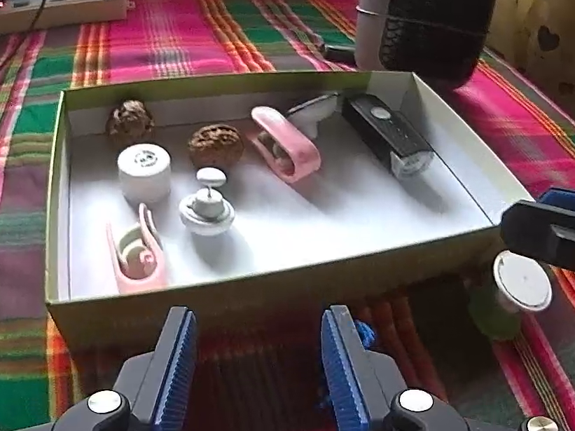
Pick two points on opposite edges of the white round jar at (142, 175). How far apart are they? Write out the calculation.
Real size ≈ 2.7 cm
Edge pixels: (117, 175), (170, 175)
Apparent size = 170 − 117 = 53 px
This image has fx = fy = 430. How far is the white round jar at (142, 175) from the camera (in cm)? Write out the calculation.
Distance = focal length × real size ÷ apparent size = 430 × 2.7 ÷ 53 = 21.9 cm
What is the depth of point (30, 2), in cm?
36.5
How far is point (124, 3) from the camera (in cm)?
38.4
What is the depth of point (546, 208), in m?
0.119
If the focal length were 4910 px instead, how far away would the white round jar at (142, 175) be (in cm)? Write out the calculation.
Distance = focal length × real size ÷ apparent size = 4910 × 2.7 ÷ 53 = 250.1 cm
